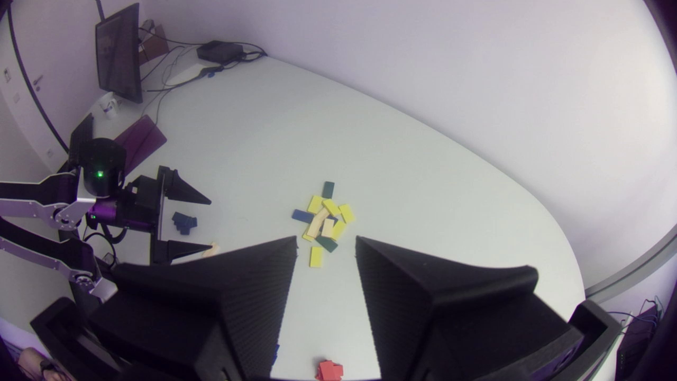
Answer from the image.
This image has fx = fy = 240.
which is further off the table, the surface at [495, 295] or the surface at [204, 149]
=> surface at [495, 295]
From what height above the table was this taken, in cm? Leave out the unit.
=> 45.2
